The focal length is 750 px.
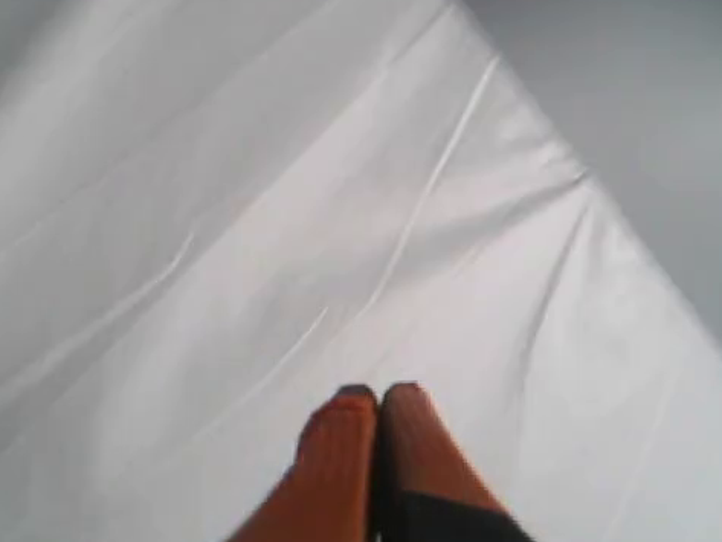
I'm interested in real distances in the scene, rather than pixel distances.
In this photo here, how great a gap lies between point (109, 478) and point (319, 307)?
282 millimetres

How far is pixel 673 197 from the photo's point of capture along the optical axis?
3.300 feet

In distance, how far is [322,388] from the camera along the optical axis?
87.1cm

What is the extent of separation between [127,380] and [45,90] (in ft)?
1.01

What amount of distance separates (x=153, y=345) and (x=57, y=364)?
3.70 inches

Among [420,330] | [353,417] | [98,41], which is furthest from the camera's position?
[420,330]

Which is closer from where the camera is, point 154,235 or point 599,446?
point 154,235

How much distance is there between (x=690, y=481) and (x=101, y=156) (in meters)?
0.83

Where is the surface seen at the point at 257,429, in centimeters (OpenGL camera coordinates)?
(-11.6, -17.7, -85.2)

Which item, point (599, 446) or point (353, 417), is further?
point (599, 446)

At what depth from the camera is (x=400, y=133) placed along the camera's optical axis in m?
0.88

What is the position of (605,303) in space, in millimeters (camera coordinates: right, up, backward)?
(314, -41, -967)

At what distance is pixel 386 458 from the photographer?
0.10 meters

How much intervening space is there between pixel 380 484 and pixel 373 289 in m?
0.78

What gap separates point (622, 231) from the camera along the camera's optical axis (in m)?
0.98

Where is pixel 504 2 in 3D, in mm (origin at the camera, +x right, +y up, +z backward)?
(178, 333, -917)

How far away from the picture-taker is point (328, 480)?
8.7 cm

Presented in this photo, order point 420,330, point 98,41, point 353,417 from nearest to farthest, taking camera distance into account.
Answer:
point 353,417 → point 98,41 → point 420,330

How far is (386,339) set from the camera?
2.898 feet

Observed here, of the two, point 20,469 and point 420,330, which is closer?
point 20,469

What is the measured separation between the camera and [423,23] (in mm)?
885

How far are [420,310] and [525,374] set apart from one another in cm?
16.0

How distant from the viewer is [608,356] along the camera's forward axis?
3.162 ft
